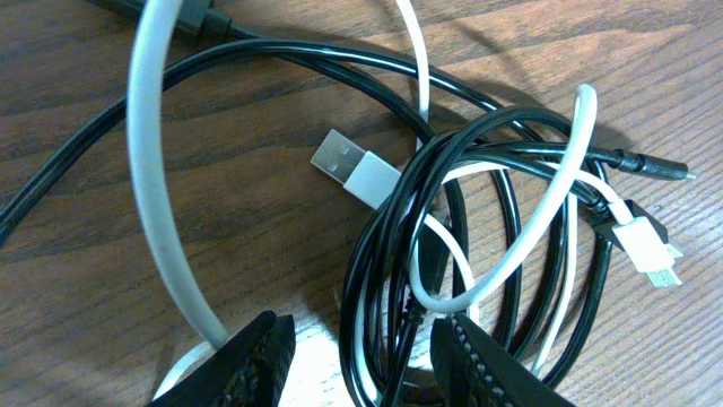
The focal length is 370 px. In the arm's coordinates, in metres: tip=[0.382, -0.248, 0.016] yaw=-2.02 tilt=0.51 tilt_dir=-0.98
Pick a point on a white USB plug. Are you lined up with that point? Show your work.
White USB plug: at (353, 167)
Spot straight below the gripper: (351, 321)
Gap right in the picture ~ 0.002 m
Gap up in the picture ~ 0.044 m
Picture right, in the arm's axes = (cos(yaw), sin(yaw)) = (cos(-2.02), sin(-2.02)) = (-0.434, -0.901)
Picture up, in the arm's axes = (-sin(yaw), cos(yaw)) = (0.901, -0.434)
Move = gap right * picture right + gap up * picture up = 0.002 * (-0.434, -0.901) + 0.044 * (0.901, -0.434) = (0.039, -0.021) m
New position = tip + move = (0.382, -0.248) + (0.039, -0.021) = (0.421, -0.269) m
Distance to move = sqrt(0.039**2 + (-0.021)**2) = 0.044 m
Lined up (within 0.02 m)? 0.044 >= 0.02, so no
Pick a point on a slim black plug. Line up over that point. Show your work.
Slim black plug: at (649, 167)
Spot straight below the gripper: (351, 321)
Gap right in the picture ~ 0.106 m
Gap up in the picture ~ 0.047 m
Picture right, in the arm's axes = (cos(yaw), sin(yaw)) = (cos(-2.02), sin(-2.02)) = (-0.434, -0.901)
Picture up, in the arm's axes = (-sin(yaw), cos(yaw)) = (0.901, -0.434)
Move = gap right * picture right + gap up * picture up = 0.106 * (-0.434, -0.901) + 0.047 * (0.901, -0.434) = (-0.004, -0.116) m
New position = tip + move = (0.382, -0.248) + (-0.004, -0.116) = (0.378, -0.364) m
Distance to move = sqrt((-0.004)**2 + (-0.116)**2) = 0.116 m
Lined up before moving (within 0.02 m)? 0.116 >= 0.02, so no
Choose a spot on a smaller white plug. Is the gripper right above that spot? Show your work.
Smaller white plug: at (649, 251)
Spot straight below the gripper: (351, 321)
Gap right in the picture ~ 0.106 m
Gap up in the picture ~ 0.018 m
Picture right, in the arm's axes = (cos(yaw), sin(yaw)) = (cos(-2.02), sin(-2.02)) = (-0.434, -0.901)
Picture up, in the arm's axes = (-sin(yaw), cos(yaw)) = (0.901, -0.434)
Move = gap right * picture right + gap up * picture up = 0.106 * (-0.434, -0.901) + 0.018 * (0.901, -0.434) = (-0.030, -0.103) m
New position = tip + move = (0.382, -0.248) + (-0.030, -0.103) = (0.352, -0.351) m
Distance to move = sqrt((-0.030)**2 + (-0.103)**2) = 0.107 m
Lined up (within 0.02 m)? 0.107 >= 0.02, so no
